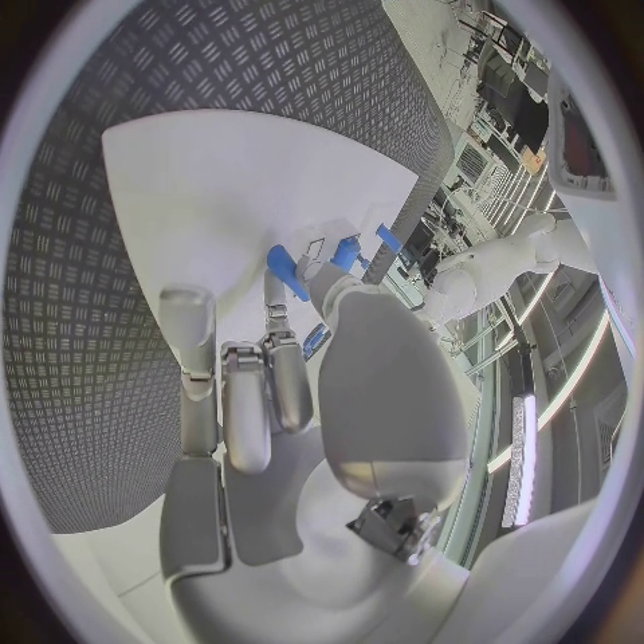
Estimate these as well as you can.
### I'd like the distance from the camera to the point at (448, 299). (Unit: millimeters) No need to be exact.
310 mm.

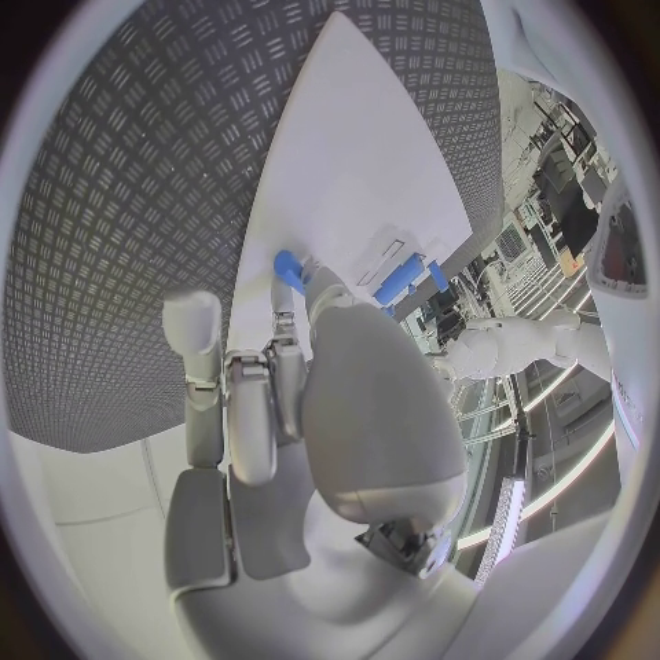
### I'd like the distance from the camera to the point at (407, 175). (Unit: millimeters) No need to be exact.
102 mm.

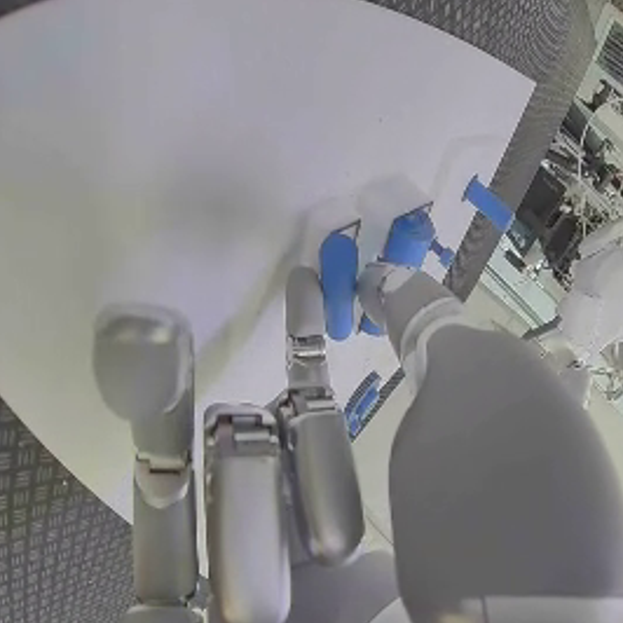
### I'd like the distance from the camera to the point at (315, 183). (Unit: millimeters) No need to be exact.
116 mm.

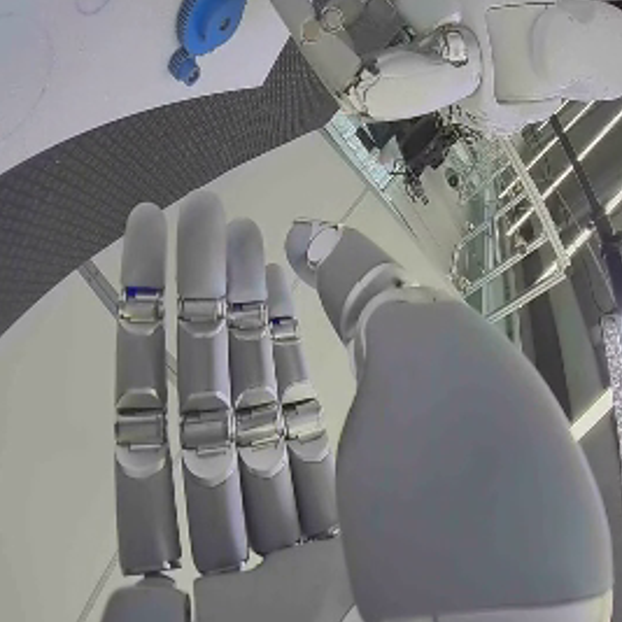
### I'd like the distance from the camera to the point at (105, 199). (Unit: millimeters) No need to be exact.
264 mm.

